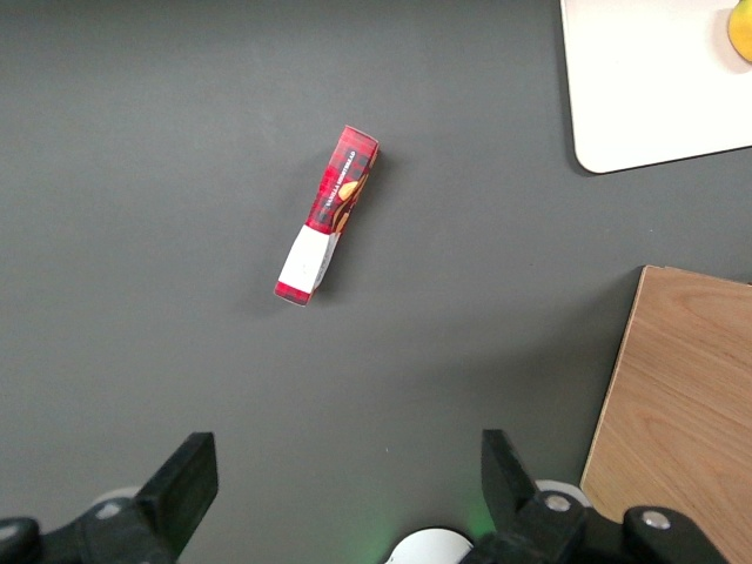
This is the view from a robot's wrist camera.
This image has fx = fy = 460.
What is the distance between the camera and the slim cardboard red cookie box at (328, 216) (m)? roughly 0.543 m
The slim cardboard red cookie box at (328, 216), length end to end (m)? roughly 0.220 m
